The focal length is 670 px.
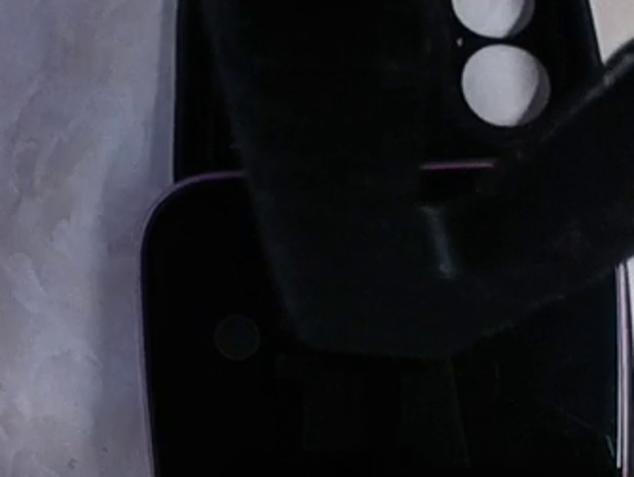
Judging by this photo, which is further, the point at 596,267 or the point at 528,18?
the point at 528,18

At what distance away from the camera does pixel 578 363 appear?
3.66 inches

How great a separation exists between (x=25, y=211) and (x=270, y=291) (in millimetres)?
67

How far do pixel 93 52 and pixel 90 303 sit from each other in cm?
5.2

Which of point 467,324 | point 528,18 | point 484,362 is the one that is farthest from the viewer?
point 528,18

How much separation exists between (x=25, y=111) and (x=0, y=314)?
0.143 ft

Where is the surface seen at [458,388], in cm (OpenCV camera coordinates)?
(2.1, 2.2, 9.6)

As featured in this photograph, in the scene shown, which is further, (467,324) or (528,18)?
(528,18)

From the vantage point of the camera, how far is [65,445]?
13.1 centimetres

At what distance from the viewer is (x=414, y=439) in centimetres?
9.7

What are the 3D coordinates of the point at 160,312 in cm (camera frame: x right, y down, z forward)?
(-2.3, 1.1, 9.7)

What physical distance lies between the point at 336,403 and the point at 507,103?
2.48 inches

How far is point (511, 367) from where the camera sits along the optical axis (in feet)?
0.310

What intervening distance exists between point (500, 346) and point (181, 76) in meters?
0.077

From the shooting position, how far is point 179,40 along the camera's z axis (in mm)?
127

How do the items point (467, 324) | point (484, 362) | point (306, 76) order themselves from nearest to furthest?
point (306, 76)
point (467, 324)
point (484, 362)

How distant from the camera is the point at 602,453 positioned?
93 mm

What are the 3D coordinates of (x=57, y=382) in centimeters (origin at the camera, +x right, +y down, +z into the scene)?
(-5.4, 3.0, 13.1)

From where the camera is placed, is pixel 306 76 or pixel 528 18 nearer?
pixel 306 76

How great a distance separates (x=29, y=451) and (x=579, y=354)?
112mm

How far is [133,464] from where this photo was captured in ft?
0.421

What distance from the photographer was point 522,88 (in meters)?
0.119

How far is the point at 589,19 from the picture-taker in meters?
0.115
